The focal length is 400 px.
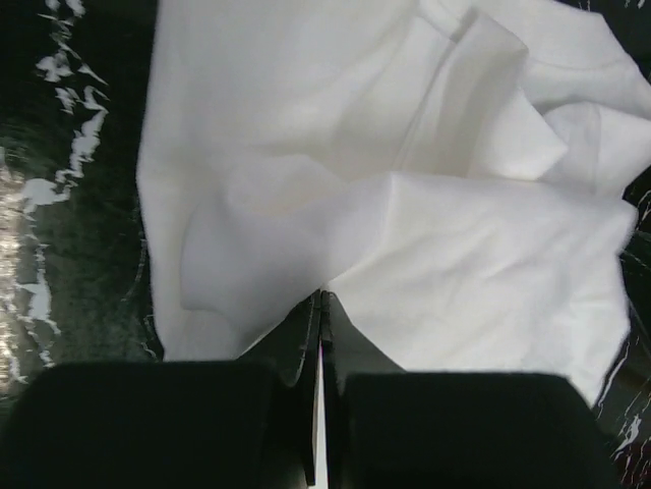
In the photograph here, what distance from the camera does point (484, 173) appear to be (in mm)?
175

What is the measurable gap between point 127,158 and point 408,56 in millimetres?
115

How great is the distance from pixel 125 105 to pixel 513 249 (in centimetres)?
16.7

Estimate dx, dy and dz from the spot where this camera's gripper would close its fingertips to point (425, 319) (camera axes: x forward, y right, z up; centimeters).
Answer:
(2.6, 4.5, -1.2)

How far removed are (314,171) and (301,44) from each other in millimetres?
46

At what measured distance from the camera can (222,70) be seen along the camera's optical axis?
138mm

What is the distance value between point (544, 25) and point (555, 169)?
68mm

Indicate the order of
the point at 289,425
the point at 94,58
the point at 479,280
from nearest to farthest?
1. the point at 289,425
2. the point at 94,58
3. the point at 479,280

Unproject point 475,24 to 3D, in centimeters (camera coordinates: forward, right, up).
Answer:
(16.6, 6.3, 9.4)

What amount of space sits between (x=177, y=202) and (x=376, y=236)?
0.247ft

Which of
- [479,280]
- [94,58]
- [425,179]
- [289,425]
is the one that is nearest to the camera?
[289,425]

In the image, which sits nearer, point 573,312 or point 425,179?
point 425,179

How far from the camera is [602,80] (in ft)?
0.665

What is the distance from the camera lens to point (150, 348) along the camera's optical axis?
0.162m

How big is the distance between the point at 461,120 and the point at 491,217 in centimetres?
4.5

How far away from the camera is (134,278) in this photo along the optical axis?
0.495 ft

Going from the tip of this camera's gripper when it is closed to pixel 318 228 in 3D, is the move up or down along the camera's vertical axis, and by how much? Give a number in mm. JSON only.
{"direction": "up", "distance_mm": 26}

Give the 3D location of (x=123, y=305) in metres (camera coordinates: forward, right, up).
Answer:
(0.152, -0.079, -0.022)

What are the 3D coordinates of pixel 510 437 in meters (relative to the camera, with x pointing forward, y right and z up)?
(0.031, 0.014, -0.015)

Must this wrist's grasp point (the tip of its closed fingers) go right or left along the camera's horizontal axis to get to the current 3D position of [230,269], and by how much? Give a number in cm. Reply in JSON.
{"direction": "left", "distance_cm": 3.2}

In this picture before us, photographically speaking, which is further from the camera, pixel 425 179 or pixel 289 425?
pixel 425 179

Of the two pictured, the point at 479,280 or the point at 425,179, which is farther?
the point at 479,280

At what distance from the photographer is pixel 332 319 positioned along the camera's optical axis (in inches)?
4.25

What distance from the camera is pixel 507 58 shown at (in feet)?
0.562

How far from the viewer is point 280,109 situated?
5.85 inches

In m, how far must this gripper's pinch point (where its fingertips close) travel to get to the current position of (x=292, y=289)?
0.015

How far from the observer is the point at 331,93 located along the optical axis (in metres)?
0.153
